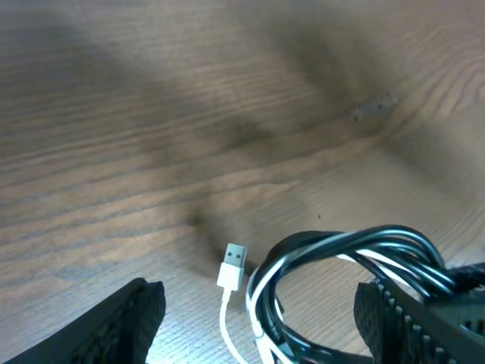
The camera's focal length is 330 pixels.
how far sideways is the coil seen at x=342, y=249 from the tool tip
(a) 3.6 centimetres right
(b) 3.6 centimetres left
(a) 3.6 centimetres right
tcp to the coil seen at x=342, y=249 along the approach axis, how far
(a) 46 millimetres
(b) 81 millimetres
(a) 46 millimetres
